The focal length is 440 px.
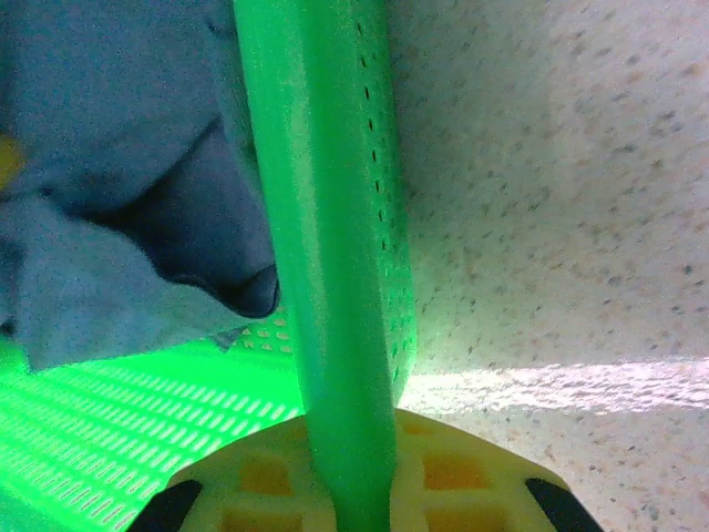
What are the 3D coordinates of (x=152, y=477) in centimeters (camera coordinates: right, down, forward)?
(-7.3, 7.4, 15.4)

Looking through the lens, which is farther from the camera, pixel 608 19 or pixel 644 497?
pixel 644 497

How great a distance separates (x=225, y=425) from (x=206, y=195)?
0.088 meters

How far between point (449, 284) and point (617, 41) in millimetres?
86

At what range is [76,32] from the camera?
151 mm

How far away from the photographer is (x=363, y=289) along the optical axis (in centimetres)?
5.5

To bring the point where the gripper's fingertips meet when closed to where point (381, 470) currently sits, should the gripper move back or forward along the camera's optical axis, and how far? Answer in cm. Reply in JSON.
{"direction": "back", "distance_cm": 3.2}

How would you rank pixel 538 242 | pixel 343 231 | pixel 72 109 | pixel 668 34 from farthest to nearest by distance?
pixel 72 109 > pixel 538 242 > pixel 668 34 > pixel 343 231

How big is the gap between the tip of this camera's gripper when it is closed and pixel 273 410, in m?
0.083

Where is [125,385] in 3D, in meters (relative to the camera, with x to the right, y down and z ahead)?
(-0.109, 0.054, 0.203)

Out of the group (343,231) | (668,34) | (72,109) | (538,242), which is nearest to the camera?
(343,231)

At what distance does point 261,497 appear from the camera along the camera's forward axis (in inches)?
2.32

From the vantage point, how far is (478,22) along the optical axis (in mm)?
128

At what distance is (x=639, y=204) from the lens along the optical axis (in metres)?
0.120

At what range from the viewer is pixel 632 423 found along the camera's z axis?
0.137m

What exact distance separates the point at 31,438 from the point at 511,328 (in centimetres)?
20.6

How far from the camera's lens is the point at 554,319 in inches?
5.52

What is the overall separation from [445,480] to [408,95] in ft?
0.390

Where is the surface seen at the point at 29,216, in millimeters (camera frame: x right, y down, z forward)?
(-130, -21, 170)

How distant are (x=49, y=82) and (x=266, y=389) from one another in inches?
5.63

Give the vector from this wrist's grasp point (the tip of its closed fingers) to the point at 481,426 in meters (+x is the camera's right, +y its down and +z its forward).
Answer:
(0.046, 0.025, 0.072)

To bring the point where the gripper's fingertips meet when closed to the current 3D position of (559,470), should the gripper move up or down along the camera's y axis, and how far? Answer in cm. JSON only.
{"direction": "down", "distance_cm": 3.7}

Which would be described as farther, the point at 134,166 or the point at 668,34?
the point at 134,166

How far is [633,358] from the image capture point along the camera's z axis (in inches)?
5.18

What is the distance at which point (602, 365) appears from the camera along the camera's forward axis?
137mm

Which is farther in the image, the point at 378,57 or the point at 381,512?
the point at 378,57

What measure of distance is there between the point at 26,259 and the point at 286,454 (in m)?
0.170
